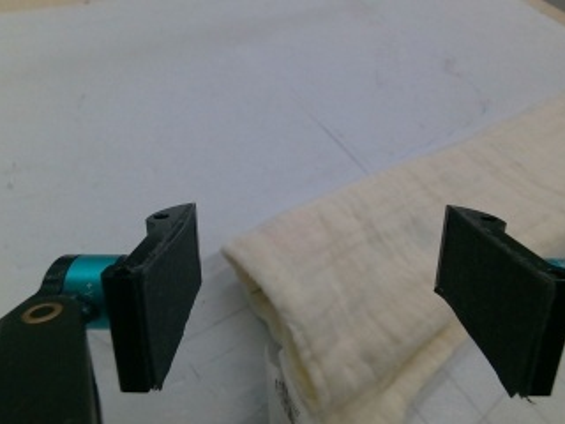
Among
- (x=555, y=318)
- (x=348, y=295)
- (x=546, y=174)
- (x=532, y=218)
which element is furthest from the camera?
(x=546, y=174)

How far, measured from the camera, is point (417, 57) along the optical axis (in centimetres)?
28.0

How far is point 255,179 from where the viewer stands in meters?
0.183

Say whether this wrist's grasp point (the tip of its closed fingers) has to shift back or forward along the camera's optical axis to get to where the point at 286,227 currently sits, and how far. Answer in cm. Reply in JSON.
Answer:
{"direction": "forward", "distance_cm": 2.9}

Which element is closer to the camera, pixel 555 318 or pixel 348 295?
pixel 555 318

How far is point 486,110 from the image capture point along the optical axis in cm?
25.5

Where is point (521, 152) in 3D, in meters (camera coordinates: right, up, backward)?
(0.126, 0.031, -0.200)

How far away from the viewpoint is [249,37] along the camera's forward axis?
0.255m

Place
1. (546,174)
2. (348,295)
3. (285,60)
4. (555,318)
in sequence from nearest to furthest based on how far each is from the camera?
(555,318)
(348,295)
(546,174)
(285,60)

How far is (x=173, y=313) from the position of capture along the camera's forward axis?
8.4 centimetres

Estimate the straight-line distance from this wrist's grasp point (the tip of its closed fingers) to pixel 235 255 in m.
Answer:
0.033

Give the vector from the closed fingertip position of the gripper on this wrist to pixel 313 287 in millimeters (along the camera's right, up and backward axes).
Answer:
(0, -19, -18)

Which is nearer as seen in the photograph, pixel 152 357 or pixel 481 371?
pixel 152 357

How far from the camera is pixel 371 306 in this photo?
135 millimetres

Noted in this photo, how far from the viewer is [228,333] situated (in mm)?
137

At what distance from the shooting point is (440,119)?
23.9cm

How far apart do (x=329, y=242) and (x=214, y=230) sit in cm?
4.9

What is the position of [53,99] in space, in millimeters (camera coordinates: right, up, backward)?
(-115, 56, -190)

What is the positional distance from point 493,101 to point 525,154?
0.081m

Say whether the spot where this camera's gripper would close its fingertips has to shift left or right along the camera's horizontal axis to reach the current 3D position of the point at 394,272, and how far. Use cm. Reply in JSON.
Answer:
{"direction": "right", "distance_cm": 3.2}

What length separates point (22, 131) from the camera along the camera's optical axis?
17.4cm

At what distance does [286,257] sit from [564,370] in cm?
11.9

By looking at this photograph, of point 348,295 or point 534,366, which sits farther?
point 348,295

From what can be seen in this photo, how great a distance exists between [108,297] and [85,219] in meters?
0.098

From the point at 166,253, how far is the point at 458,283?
7.1cm

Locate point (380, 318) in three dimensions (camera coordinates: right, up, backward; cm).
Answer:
(3.4, -3.7, -13.3)

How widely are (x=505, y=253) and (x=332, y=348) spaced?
0.210ft
